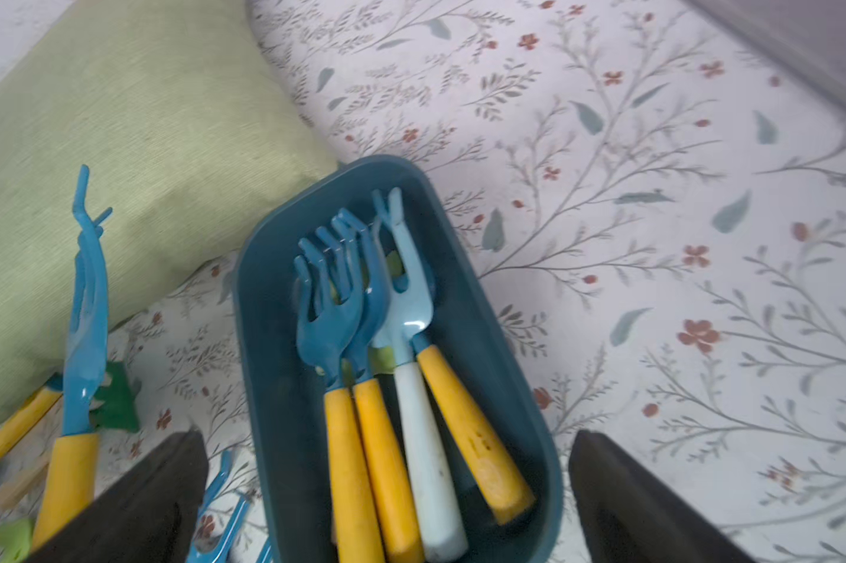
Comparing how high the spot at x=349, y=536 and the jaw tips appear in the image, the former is lower.
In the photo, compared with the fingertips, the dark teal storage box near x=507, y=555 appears lower.
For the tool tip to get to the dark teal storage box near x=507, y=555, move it 6.0 centimeters right, 13.9 centimeters down and 4.9 centimeters forward.
